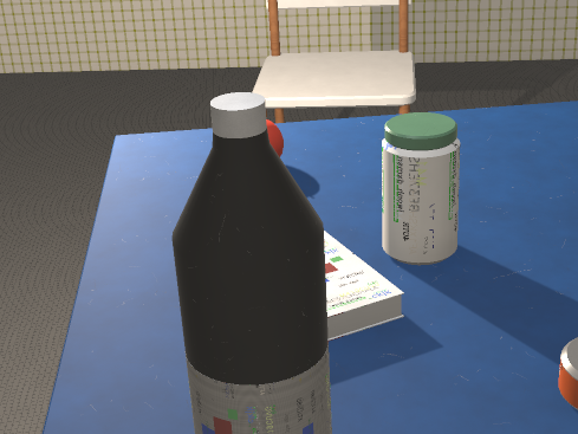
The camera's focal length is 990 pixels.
[request] Could you estimate how far the bottle near <255, 336> is from the camera? In cm, please.
[reply] 55.3 cm
[request] The point at <432, 138> — depth? In cm, please.
[reply] 94.5 cm
[request] Say whether the jar near <420, 187> is located less than 200 cm from the camera that shot this.
[reply] yes
[request] Distance of the bottle near <255, 336> relative to the jar near <420, 187>? In cm, please.
[reply] 44.6 cm
